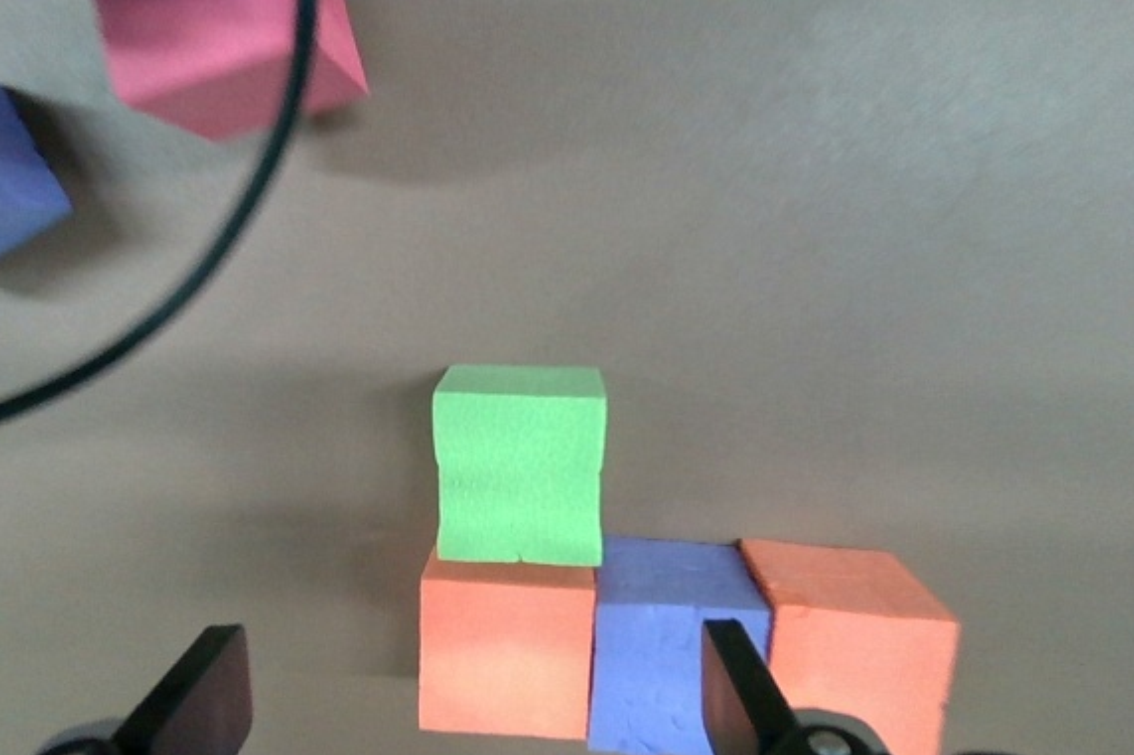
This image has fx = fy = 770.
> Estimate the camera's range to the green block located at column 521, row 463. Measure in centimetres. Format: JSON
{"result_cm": 26.3}
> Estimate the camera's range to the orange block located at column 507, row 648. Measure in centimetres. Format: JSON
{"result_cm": 27.4}
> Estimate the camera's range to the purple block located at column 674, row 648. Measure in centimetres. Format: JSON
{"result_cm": 27.0}
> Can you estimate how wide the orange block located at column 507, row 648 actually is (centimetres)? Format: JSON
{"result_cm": 6.2}
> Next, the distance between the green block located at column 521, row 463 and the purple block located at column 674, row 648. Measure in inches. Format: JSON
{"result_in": 3.4}
